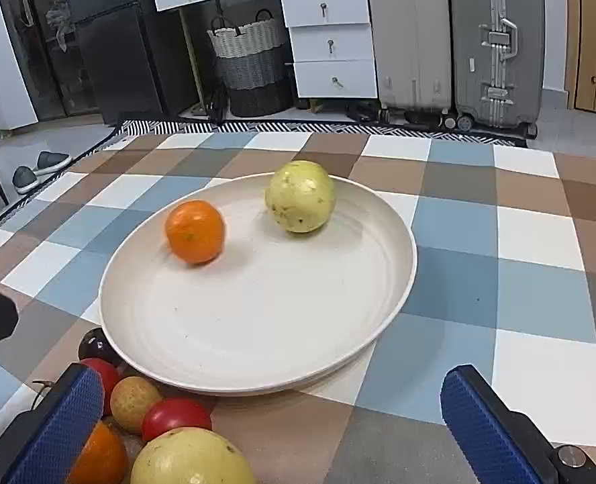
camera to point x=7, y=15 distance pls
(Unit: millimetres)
2207mm

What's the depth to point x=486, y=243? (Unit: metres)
0.290m

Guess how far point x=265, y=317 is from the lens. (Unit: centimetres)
26.2cm

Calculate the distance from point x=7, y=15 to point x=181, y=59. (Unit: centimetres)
171.5cm

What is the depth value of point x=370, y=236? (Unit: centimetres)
30.2cm

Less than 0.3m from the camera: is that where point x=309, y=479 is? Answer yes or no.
yes

